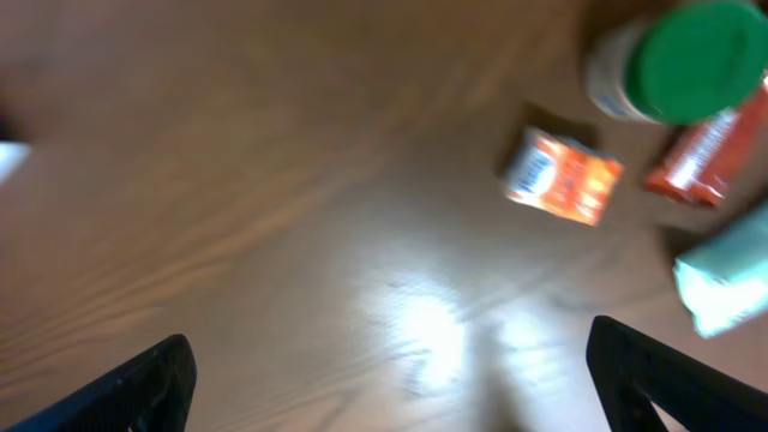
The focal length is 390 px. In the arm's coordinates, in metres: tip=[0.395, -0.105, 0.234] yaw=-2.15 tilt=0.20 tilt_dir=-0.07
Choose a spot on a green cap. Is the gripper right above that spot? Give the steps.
Green cap: at (700, 55)
Going straight down, the gripper lands at: (410, 182)
Offset right in the image ≈ 0.157 m
Offset up in the image ≈ 0.090 m
Image right, in the arm's axes = (cos(yaw), sin(yaw)) = (cos(-2.15), sin(-2.15)) = (-0.547, -0.837)
Image up, in the arm's axes = (-sin(yaw), cos(yaw)) = (0.837, -0.547)
Move = offset right · image right + offset up · image up = 0.157 · (-0.547, -0.837) + 0.090 · (0.837, -0.547) = (-0.011, -0.181) m
New position = tip + move = (0.395, -0.105) + (-0.011, -0.181) = (0.384, -0.286) m
Distance to move = √((-0.011)² + (-0.181)²) = 0.181 m
Lined up (within 0.02 m)? 0.181 ≥ 0.02, so no
